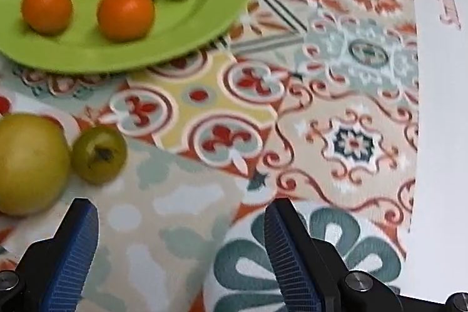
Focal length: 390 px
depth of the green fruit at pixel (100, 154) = 18.6 centimeters.
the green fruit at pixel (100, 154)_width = 2.7 centimeters.
